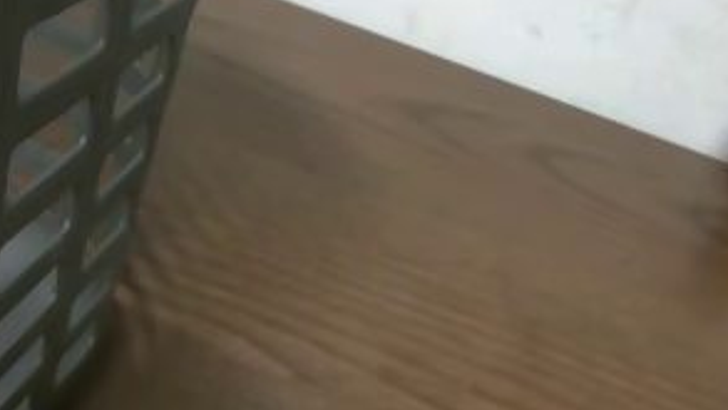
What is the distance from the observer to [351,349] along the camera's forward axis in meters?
0.34

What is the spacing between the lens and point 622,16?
21.78 inches

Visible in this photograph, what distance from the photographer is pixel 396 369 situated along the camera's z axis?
0.33 metres

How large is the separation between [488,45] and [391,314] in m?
0.29

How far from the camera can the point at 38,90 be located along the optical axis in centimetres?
15.0

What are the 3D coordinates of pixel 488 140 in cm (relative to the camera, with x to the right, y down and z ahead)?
(8.1, -4.2, 51.7)

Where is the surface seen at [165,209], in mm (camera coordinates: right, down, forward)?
(-87, 3, 383)

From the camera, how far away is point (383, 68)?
0.56m

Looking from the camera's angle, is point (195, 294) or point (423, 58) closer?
point (195, 294)

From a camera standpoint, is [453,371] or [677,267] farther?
[677,267]

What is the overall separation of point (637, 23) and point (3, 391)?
1.558 feet

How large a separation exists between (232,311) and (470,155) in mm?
207

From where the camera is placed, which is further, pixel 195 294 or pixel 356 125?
pixel 356 125

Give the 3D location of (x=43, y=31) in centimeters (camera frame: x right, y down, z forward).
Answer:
(-6.1, -3.4, 17.0)

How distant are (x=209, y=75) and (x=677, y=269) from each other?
0.965 ft

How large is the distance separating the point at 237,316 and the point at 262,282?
26 millimetres

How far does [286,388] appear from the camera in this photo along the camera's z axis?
313 mm

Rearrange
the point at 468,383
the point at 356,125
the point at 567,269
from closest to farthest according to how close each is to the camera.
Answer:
the point at 468,383 → the point at 567,269 → the point at 356,125

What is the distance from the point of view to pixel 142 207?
0.38m

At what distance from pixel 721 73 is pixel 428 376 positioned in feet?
1.19

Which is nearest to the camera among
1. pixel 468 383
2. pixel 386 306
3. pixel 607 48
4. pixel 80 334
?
pixel 80 334

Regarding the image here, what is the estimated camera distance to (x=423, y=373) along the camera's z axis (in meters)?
0.34

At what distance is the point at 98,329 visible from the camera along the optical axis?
26.1cm
